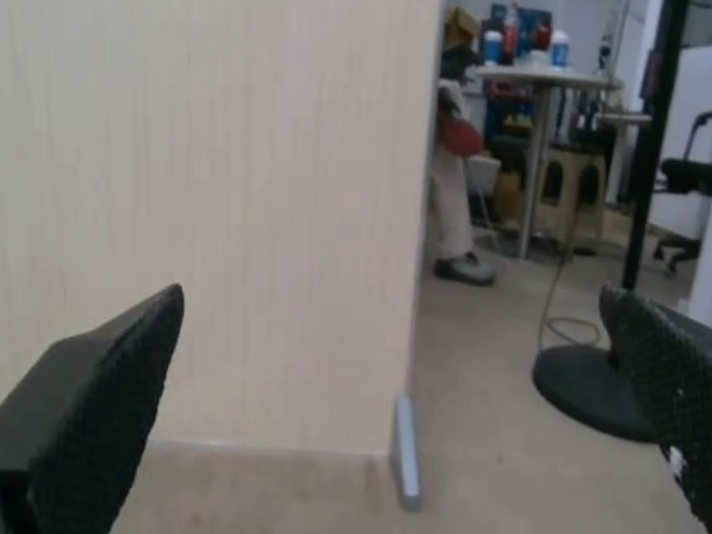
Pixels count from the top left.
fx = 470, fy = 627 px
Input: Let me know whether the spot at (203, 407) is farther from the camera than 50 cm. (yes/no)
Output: Yes.
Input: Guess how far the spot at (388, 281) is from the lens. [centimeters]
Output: 91.9 cm.
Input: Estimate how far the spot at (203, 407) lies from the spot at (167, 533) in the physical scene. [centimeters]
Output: 22.1 cm.
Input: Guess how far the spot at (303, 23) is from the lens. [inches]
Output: 31.1 in.
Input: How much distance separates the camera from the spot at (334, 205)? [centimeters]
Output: 87.4 cm.
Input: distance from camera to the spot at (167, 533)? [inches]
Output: 30.3 in.
